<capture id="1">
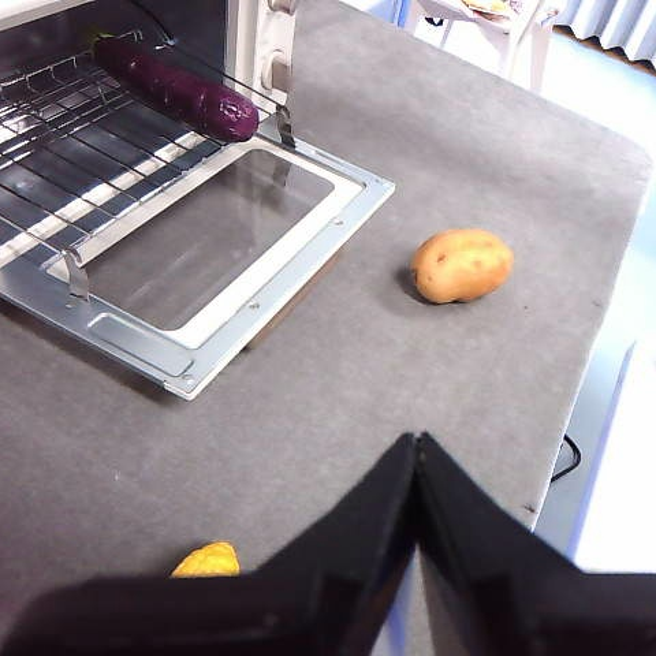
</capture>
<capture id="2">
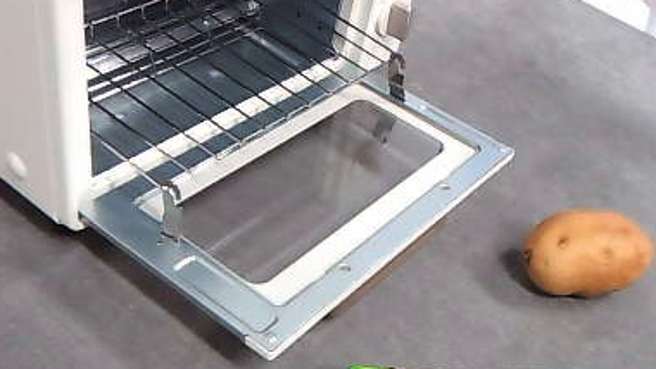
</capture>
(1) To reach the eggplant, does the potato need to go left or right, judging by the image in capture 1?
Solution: Left
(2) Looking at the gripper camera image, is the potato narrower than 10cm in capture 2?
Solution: Yes
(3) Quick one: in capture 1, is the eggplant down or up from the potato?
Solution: Up
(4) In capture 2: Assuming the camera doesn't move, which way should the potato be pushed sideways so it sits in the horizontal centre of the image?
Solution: Left
